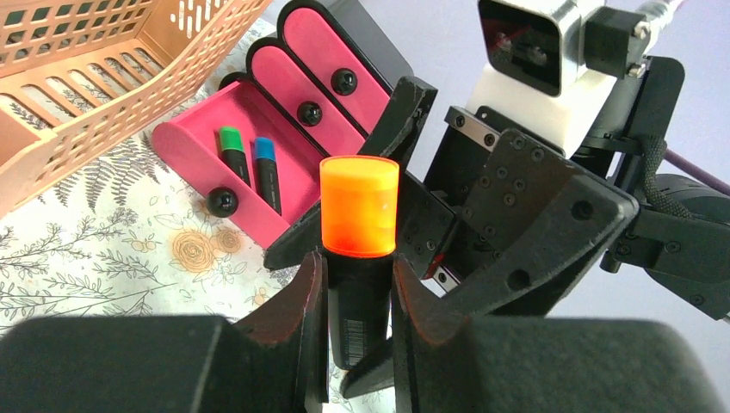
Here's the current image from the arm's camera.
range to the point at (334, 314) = 3.3 in
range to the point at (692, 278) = 7.5 in
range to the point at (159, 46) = 16.4 in
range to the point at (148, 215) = 12.6 in
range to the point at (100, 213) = 11.4 in
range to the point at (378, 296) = 3.8 in
